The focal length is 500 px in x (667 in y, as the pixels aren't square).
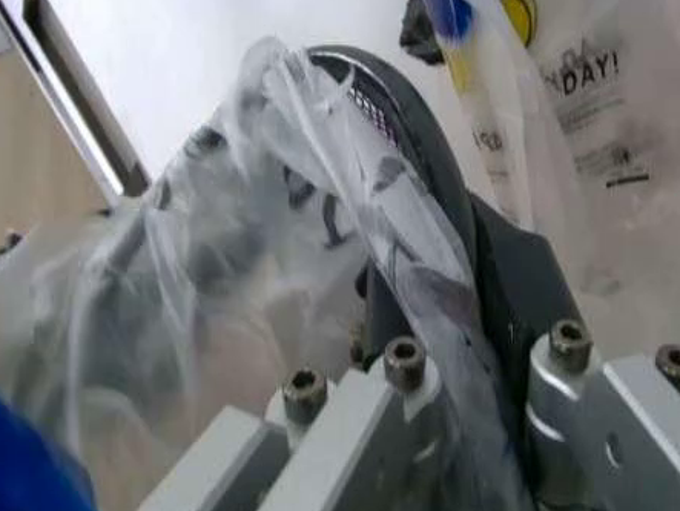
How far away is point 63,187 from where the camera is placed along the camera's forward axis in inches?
86.58

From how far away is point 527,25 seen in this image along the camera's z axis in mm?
397

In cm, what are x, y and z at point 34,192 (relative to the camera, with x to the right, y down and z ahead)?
(-123.3, -19.5, 214.2)

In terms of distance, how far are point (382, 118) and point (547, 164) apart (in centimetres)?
25.3

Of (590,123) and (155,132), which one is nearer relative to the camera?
(590,123)

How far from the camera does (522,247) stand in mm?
116

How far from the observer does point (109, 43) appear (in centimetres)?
89.1

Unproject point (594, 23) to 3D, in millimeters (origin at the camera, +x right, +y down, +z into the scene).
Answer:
(197, -134, 360)

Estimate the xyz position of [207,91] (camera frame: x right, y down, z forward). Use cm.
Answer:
(-19.5, -18.4, 75.8)

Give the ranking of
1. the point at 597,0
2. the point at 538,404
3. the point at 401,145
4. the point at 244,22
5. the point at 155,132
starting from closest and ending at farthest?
the point at 538,404 < the point at 401,145 < the point at 597,0 < the point at 244,22 < the point at 155,132

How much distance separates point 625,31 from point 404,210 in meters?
0.327

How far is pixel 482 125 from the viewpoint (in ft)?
1.409

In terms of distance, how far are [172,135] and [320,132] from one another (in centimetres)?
80.9

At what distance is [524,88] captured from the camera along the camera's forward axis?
1.082 feet

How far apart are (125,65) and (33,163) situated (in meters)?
1.554

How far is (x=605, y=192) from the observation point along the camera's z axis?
0.408m

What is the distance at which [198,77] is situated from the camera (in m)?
0.757

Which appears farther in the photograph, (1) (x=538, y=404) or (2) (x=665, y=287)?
(2) (x=665, y=287)

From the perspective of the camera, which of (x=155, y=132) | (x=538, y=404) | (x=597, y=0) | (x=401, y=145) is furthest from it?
(x=155, y=132)

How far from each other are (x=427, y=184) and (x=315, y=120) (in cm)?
3.7

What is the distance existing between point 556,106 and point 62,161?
227.4cm

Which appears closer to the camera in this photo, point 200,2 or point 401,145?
point 401,145

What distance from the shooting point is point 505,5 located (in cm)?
40.3
